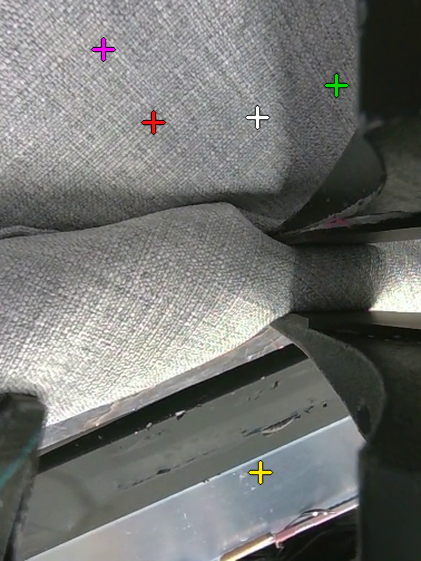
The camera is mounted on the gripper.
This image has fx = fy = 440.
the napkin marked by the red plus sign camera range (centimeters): 10.7
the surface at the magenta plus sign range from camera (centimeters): 9.1
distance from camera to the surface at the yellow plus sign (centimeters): 35.7
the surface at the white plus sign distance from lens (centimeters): 11.6
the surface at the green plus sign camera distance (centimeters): 11.7
